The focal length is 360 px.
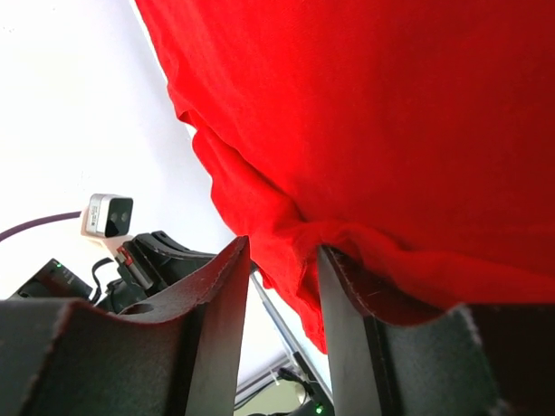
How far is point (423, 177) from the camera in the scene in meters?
0.082

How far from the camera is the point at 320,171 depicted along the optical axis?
11.7cm

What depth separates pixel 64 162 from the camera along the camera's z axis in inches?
20.43

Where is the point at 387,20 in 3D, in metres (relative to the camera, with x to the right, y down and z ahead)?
(0.022, -0.037, 0.069)

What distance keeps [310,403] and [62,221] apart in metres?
0.458

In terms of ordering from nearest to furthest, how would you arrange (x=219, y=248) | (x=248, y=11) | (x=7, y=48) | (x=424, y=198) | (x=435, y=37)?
(x=435, y=37) < (x=424, y=198) < (x=248, y=11) < (x=7, y=48) < (x=219, y=248)

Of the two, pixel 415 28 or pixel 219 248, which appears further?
pixel 219 248

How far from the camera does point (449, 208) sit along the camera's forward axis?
0.258 feet

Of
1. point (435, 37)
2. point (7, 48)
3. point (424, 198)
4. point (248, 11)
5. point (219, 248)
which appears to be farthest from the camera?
point (219, 248)

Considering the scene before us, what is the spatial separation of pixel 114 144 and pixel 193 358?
1.768 feet

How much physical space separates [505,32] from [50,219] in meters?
0.618

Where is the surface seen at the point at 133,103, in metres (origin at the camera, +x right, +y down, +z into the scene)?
(-0.212, -0.154, 0.525)

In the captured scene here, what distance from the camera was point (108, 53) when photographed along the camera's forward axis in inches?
19.30

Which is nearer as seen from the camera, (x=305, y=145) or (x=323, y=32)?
(x=323, y=32)

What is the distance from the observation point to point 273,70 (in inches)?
4.41

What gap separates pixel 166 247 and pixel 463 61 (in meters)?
0.357

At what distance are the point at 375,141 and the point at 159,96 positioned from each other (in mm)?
510

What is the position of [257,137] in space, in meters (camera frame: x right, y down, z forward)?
(-0.008, -0.029, 0.147)

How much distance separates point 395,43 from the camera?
7.0 cm

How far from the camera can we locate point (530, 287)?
65 mm

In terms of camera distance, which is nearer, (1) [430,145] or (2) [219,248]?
(1) [430,145]

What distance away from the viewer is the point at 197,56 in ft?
0.545
